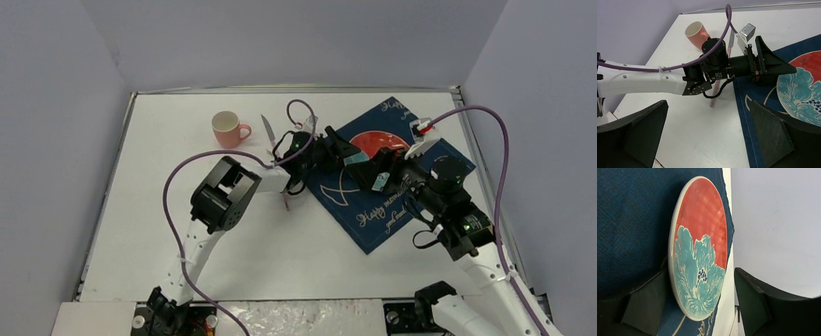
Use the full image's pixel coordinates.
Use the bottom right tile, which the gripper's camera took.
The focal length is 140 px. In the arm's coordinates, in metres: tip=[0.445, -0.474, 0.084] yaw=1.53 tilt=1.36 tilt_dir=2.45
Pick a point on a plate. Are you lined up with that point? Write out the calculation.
Plate: pixel (699, 248)
Spot straight below the gripper: (679, 268)
Error right in the picture ≈ 0.064 m
Error up in the picture ≈ 0.027 m
Picture right, in the arm's axes = (cos(yaw), sin(yaw)) = (cos(1.53), sin(1.53)) = (0.041, 0.999)
Picture up, in the arm's axes = (-sin(yaw), cos(yaw)) = (-0.999, 0.041)
Move = error right * picture right + error up * picture up = 0.064 * (0.041, 0.999) + 0.027 * (-0.999, 0.041) = (-0.024, 0.065) m
New position = tip + move = (0.445, -0.474) + (-0.024, 0.065) = (0.421, -0.409) m
Distance to move = sqrt((-0.024)^2 + 0.065^2) = 0.069 m
Lined up (within 0.02 m)? 0.069 >= 0.02, so no
